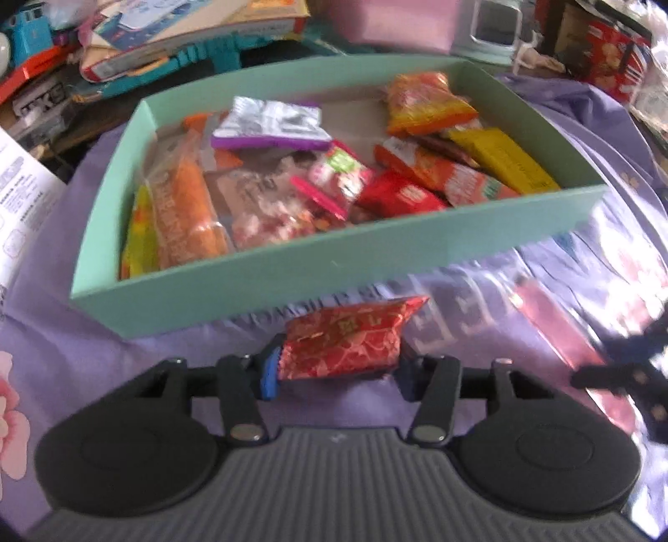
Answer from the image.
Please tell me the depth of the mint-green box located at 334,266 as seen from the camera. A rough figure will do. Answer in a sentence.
The picture puts the mint-green box located at 334,266 at a depth of 159 millimetres.

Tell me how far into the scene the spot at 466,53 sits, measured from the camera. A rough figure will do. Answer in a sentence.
In this image, the depth of the spot at 466,53 is roughly 449 millimetres.

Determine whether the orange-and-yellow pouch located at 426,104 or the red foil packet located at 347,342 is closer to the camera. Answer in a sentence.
Comparing the orange-and-yellow pouch located at 426,104 and the red foil packet located at 347,342, the smaller distance from the camera belongs to the red foil packet.

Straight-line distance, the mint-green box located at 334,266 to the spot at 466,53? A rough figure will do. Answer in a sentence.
distance from the mint-green box located at 334,266 to the spot at 466,53 is roughly 562 millimetres

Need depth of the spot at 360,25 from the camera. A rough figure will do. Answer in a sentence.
The distance from the camera to the spot at 360,25 is 356 millimetres.

